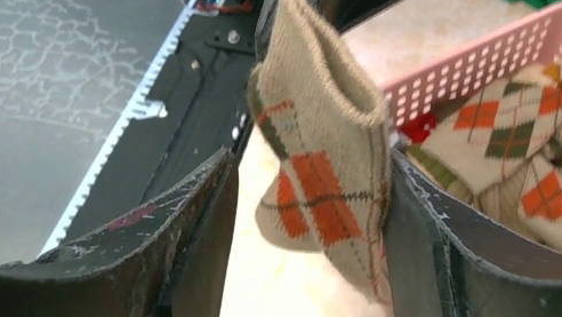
The forward distance from the fingertips along the tool axis to the pink perforated plastic basket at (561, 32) is 269 millimetres.
The pink perforated plastic basket lies to the gripper's right.
The range from the camera to the beige orange-and-green argyle fabric sock at (319, 107) is 122 millimetres.
The side offset from the fingertips to the beige orange-and-green argyle fabric sock at (319, 107) works out to 3 millimetres right.
